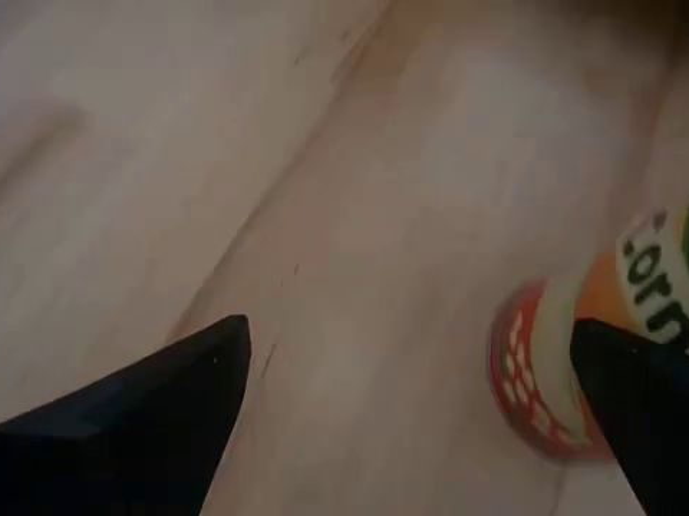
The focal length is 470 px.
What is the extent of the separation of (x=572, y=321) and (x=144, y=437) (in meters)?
0.098

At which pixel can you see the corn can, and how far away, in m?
(662,330), 0.085 m

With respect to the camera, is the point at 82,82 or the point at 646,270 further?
the point at 82,82

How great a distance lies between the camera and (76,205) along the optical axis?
0.517 ft

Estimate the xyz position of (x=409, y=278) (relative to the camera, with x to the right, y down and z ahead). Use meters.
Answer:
(0.024, 0.008, 0.167)

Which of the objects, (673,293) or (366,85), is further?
(366,85)

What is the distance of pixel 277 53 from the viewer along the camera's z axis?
0.628ft

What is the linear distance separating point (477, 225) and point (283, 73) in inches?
3.87

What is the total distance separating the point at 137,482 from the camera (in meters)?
0.066

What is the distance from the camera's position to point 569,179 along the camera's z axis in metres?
0.193

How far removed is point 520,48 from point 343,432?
190mm

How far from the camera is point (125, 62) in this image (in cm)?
17.9

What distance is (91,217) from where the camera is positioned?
15.7cm

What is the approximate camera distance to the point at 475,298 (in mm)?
168

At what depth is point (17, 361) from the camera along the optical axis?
13.9cm

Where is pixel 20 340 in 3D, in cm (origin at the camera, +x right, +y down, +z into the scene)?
(-9.4, 2.4, 14.1)

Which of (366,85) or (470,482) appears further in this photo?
(366,85)

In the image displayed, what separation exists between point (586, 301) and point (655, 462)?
41mm
